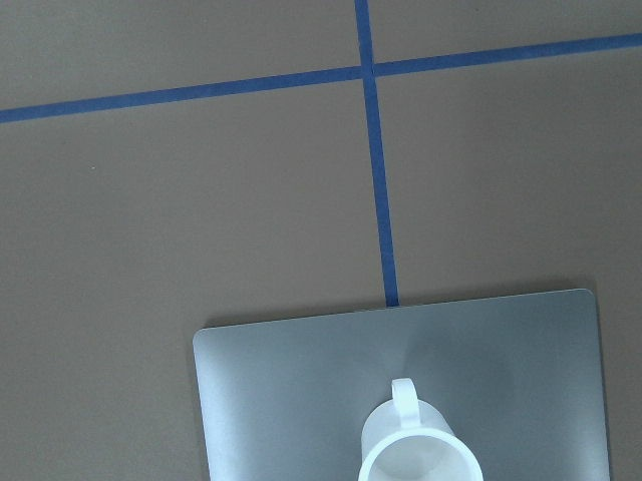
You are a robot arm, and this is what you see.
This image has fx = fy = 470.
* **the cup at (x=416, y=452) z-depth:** 338 millimetres.
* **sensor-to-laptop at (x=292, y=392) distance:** 364 millimetres.
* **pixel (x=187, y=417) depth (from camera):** 373 millimetres.
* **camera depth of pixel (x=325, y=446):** 364 millimetres.
